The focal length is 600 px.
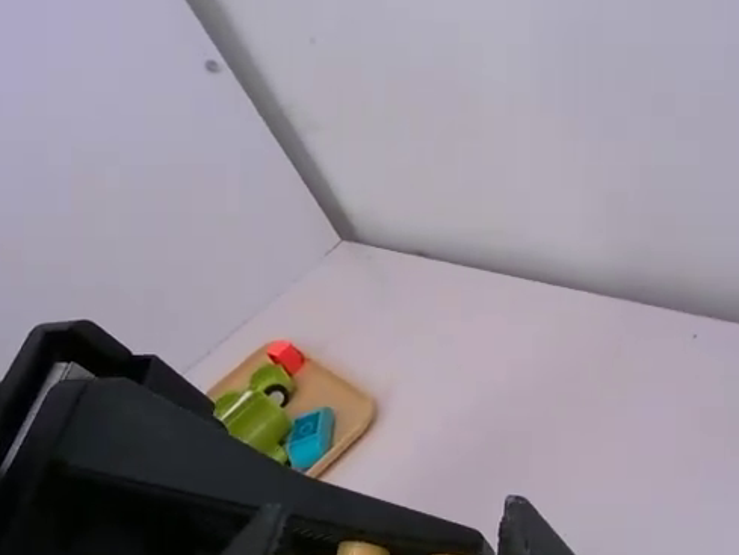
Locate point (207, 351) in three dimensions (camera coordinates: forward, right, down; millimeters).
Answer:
(832, -226, 104)

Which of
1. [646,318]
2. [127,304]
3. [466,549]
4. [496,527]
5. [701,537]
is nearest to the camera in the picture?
[466,549]

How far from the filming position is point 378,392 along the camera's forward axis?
22.17 inches

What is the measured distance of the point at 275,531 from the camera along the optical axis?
81 mm

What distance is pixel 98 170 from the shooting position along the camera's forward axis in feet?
2.39

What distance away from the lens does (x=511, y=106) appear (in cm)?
48.6

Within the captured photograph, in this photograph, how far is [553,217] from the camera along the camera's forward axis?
531 millimetres

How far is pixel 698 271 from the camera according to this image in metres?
0.44

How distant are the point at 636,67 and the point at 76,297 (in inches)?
25.74

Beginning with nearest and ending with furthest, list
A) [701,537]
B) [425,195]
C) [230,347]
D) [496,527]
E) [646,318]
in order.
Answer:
[701,537]
[496,527]
[646,318]
[425,195]
[230,347]

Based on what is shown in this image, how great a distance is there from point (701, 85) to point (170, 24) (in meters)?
0.63

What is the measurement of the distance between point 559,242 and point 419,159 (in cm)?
18.2

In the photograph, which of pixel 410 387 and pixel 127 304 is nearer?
pixel 410 387

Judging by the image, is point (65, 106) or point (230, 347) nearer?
point (65, 106)

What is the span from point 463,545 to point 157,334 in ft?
2.48

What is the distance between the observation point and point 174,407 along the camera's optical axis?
113 mm

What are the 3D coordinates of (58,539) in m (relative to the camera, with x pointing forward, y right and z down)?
(0.109, -0.058, 0.049)

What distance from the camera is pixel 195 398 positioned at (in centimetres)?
16.8

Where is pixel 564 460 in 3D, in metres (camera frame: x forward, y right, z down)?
(0.390, 0.132, 0.124)

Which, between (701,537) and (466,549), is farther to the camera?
(701,537)

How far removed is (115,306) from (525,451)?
1.835 ft

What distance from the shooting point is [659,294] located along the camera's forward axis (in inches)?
19.14

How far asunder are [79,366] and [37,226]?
2.129 ft
